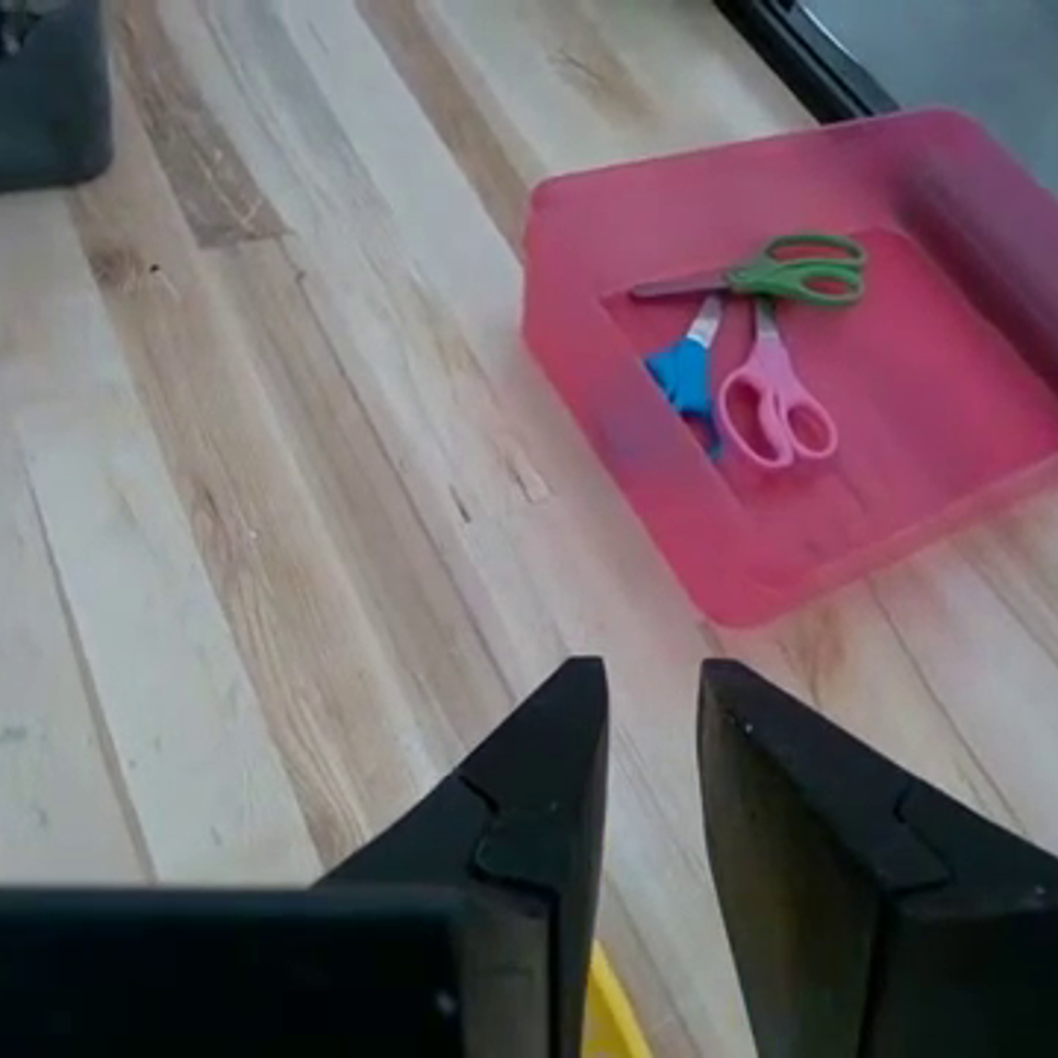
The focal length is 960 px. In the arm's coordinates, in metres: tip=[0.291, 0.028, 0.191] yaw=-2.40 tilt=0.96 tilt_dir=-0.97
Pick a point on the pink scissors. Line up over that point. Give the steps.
Pink scissors: pixel (789, 436)
Where the gripper would land: (460, 984)
Gap right in the image ≈ 0.122 m
Gap up in the image ≈ 0.213 m
Image right, in the arm's axes = (cos(yaw), sin(yaw)) = (cos(-2.40), sin(-2.40)) = (-0.737, -0.675)
Image up, in the arm's axes = (-sin(yaw), cos(yaw)) = (0.675, -0.737)
Move = gap right × image right + gap up × image up = 0.122 × (-0.737, -0.675) + 0.213 × (0.675, -0.737) = (0.054, -0.239) m
Target = tip + move = (0.291, 0.028) + (0.054, -0.239) = (0.345, -0.211) m
Length of the move = √(0.054² + (-0.239)²) = 0.245 m
Lined up already (within 0.02 m)? 0.245 ≥ 0.02, so no
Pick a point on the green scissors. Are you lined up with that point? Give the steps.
Green scissors: pixel (803, 268)
Where the gripper would land: (460, 984)
Gap right in the image ≈ 0.142 m
Gap up in the image ≈ 0.318 m
Image right, in the arm's axes = (cos(yaw), sin(yaw)) = (cos(-2.40), sin(-2.40)) = (-0.737, -0.675)
Image up, in the arm's axes = (-sin(yaw), cos(yaw)) = (0.675, -0.737)
Move = gap right × image right + gap up × image up = 0.142 × (-0.737, -0.675) + 0.318 × (0.675, -0.737) = (0.110, -0.330) m
Target = tip + move = (0.291, 0.028) + (0.110, -0.330) = (0.401, -0.302) m
Length of the move = √(0.110² + (-0.330)²) = 0.348 m
Lined up (within 0.02 m)? 0.348 ≥ 0.02, so no
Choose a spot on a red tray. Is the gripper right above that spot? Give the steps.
Red tray: pixel (1006, 362)
Where the gripper would land: (460, 984)
Gap right in the image ≈ 0.253 m
Gap up in the image ≈ 0.293 m
Image right, in the arm's axes = (cos(yaw), sin(yaw)) = (cos(-2.40), sin(-2.40)) = (-0.737, -0.675)
Image up, in the arm's axes = (-sin(yaw), cos(yaw)) = (0.675, -0.737)
Move = gap right × image right + gap up × image up = 0.253 × (-0.737, -0.675) + 0.293 × (0.675, -0.737) = (0.011, -0.387) m
Target = tip + move = (0.291, 0.028) + (0.011, -0.387) = (0.302, -0.359) m
Length of the move = √(0.011² + (-0.387)²) = 0.387 m
Lined up (within 0.02 m)? 0.387 ≥ 0.02, so no
